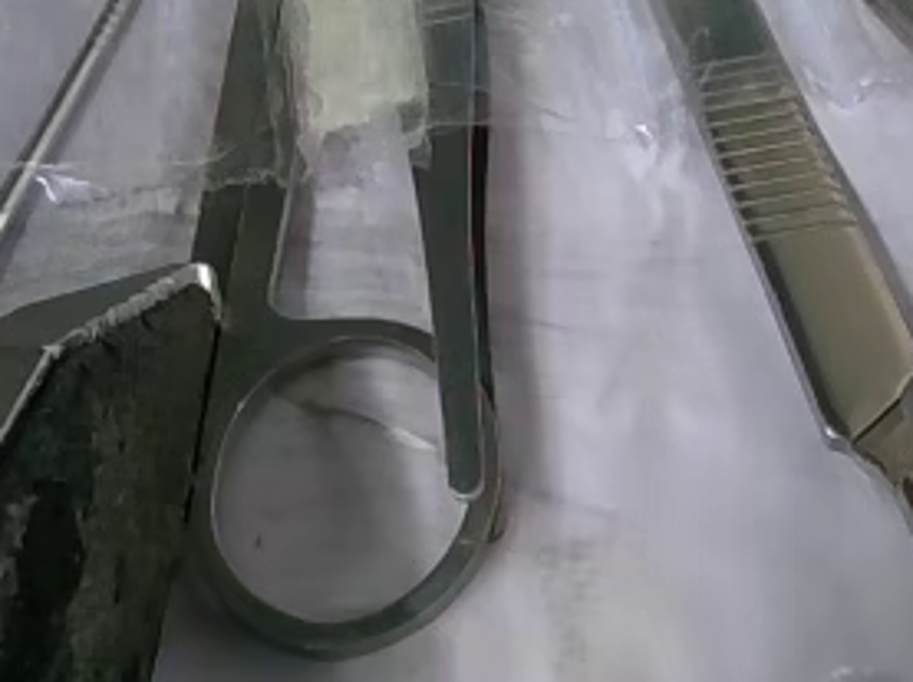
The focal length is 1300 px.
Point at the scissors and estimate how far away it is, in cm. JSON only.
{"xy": [265, 347], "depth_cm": 10.3}
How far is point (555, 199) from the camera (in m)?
0.11
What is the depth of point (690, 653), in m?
0.09
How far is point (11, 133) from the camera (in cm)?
11.9
